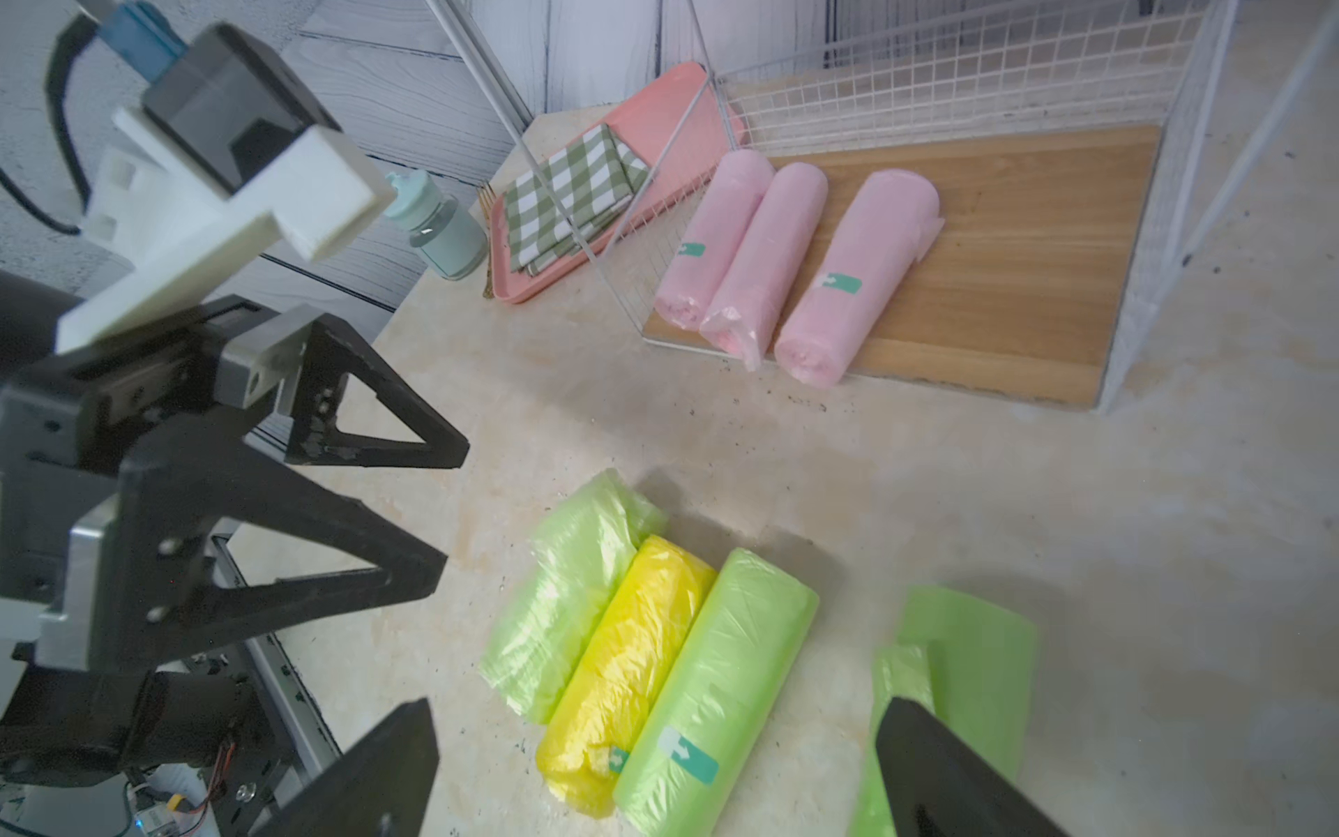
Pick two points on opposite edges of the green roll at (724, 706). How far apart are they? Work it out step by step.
Actual span ≈ 4.7 cm
Edge pixels: (668, 679), (763, 725)
Span in the image = √((763 − 668)² + (725 − 679)²) = 106 px
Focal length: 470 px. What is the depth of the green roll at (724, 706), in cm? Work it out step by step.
Distance from the camera = focal length × actual span / span in the image = 470 × 4.7 / 106 = 20.8 cm
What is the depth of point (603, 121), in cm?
57.4
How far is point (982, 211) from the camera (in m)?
0.299
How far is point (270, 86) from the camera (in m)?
0.115
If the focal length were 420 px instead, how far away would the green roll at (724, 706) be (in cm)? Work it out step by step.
Distance from the camera = focal length × actual span / span in the image = 420 × 4.7 / 106 = 18.6 cm
